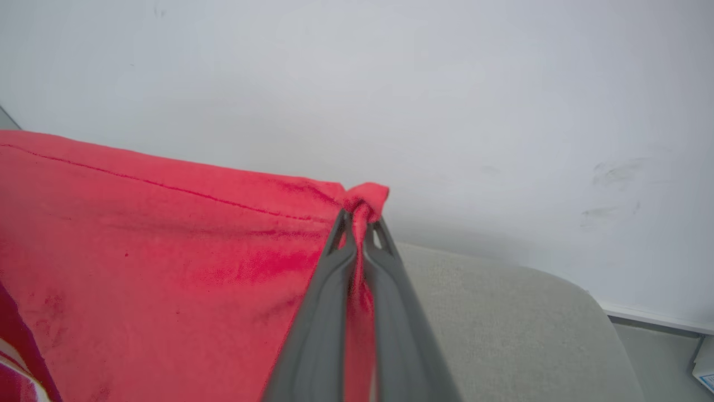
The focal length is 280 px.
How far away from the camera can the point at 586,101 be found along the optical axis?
14.49 inches

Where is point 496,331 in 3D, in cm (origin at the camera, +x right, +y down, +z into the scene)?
(17.1, 16.3, 32.6)

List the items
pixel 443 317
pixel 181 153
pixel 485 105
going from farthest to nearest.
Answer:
pixel 181 153 > pixel 485 105 > pixel 443 317

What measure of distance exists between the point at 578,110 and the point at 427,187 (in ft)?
0.850

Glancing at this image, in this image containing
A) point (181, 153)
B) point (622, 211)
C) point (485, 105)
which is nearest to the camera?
point (485, 105)

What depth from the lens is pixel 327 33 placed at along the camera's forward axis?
1.209 ft

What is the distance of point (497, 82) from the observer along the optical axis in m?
0.374

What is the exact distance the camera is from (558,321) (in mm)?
344

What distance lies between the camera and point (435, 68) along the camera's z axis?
1.233 feet

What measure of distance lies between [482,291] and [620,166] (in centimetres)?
32.1

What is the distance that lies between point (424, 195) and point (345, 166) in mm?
170

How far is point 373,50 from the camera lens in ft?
1.225

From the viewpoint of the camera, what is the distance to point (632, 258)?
1.849ft

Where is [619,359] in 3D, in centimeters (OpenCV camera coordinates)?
(33.4, 20.7, 32.3)

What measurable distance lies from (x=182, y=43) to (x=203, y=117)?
132 mm

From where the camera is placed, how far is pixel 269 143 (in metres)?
0.524

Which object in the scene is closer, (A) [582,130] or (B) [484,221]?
(A) [582,130]

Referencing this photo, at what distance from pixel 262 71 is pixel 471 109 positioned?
1.076ft

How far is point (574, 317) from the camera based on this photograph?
352 mm

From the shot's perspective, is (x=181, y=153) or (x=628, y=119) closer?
(x=628, y=119)

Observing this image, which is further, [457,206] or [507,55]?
[457,206]

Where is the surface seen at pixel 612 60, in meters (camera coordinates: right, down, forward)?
(0.325, -0.174, 0.328)

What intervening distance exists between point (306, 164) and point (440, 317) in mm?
366
